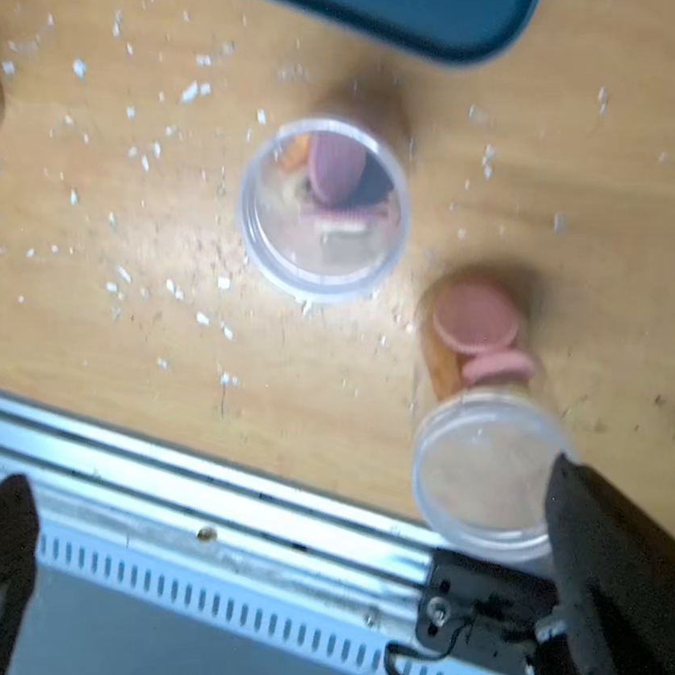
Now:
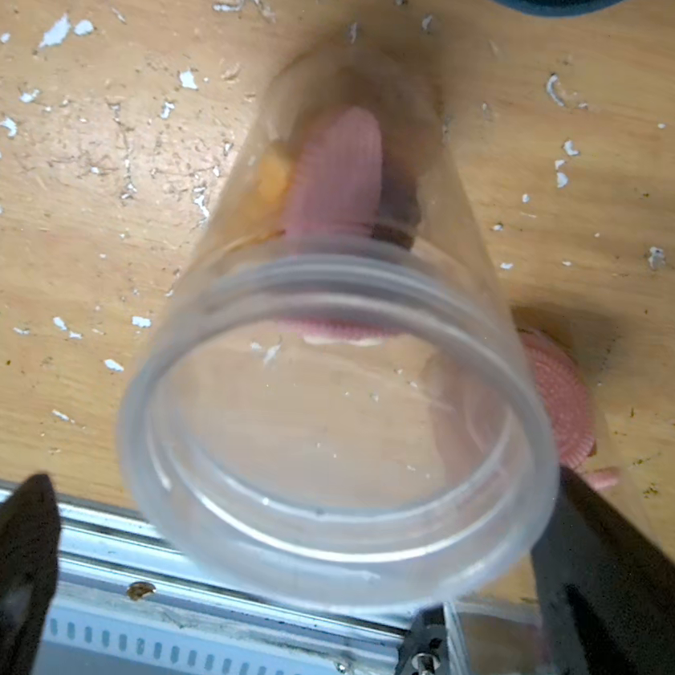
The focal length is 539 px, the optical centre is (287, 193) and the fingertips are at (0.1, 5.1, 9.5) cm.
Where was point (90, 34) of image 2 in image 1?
[208, 93]
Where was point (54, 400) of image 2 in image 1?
[159, 350]
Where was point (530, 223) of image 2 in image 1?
[472, 201]
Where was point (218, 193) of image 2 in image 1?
[272, 186]
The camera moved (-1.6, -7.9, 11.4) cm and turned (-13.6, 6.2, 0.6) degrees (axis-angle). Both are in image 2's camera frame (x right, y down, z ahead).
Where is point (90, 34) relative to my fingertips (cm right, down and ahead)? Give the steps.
Same point in image 1: (208, 93)
Lens distortion: small
Corrected for the turn = (208, 93) rotated by (13.6, -6.2, -0.6) degrees = (136, -51)
Parallax in y = -51 − 34 = -85 px
Pixels from centre = -51 − 193 = -244 px
Depth = (focal length × move down − pixels from centre × move ahead) ÷ parallax = (539 × (-7.9) − (-244) × 11.4) ÷ (-85) = (-4258.1 − (-2781.6)) ÷ (-85) = -1476.5 ÷ (-85) = 17.4 cm
Right of the camera ≈ -6.4 cm
Down from the camera ≈ -4.8 cm
From the fingertips = (right, down, depth) − fingertips = (-6.4, -4.8, 17.4) − (0.1, 5.1, 9.5) = (-6.5, -9.9, 7.9) cm
If I closed now, would that point be between the fingertips? no
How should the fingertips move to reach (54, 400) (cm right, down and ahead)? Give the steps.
Same point in image 1: (159, 350)
Lens distortion: small
Corrected for the turn = (159, 350) rotated by (13.6, -6.2, -0.6) degrees = (103, 222)
Parallax in y = 222 − 400 = -178 px
Pixels from centre = 222 − 193 = 29 px
Depth = (focal length × move down − pixels from centre × move ahead) ÷ parallax = (539 × (-7.9) − 29 × 11.4) ÷ (-178) = (-4258.1 − 330.6) ÷ (-178) = -4588.7 ÷ (-178) = 25.8 cm
Right of the camera ≈ -11.2 cm
Down from the camera ≈ 9.3 cm
From the fingertips = (right, down, depth) − fingertips = (-11.2, 9.3, 25.8) − (0.1, 5.1, 9.5) = (-11.3, 4.2, 16.3) cm
If I closed now, would that point be between the fingertips? no
